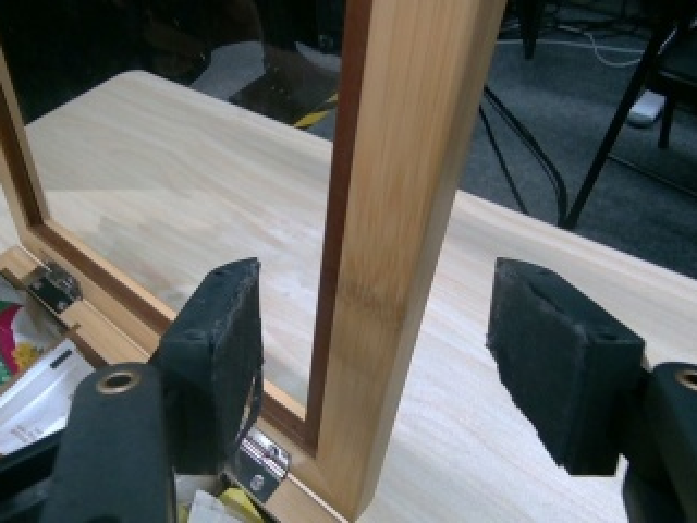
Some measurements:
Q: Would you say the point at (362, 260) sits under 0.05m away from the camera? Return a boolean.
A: False
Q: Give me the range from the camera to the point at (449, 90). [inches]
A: 3.0in.
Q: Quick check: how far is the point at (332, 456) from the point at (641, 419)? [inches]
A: 3.9in.
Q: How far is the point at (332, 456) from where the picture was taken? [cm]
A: 14.5cm.
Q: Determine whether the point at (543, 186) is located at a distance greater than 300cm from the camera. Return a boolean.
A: False
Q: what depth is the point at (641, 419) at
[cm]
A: 6.5cm.
